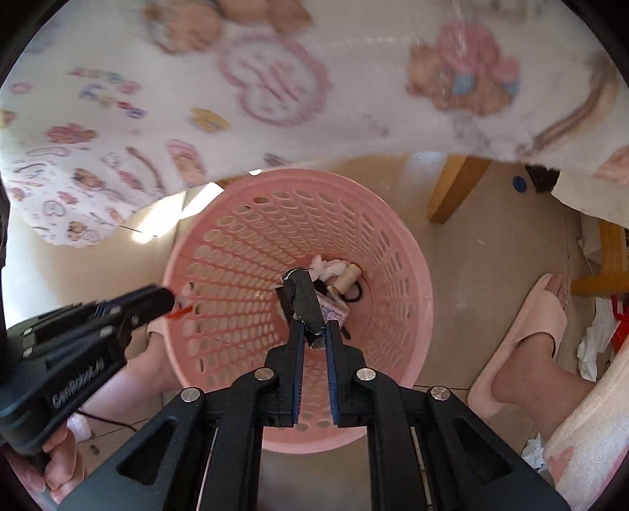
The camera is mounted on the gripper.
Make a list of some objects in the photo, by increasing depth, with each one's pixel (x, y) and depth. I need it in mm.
- pink plastic basket: [229, 266]; 278 mm
- crumpled white tissue: [320, 269]; 378 mm

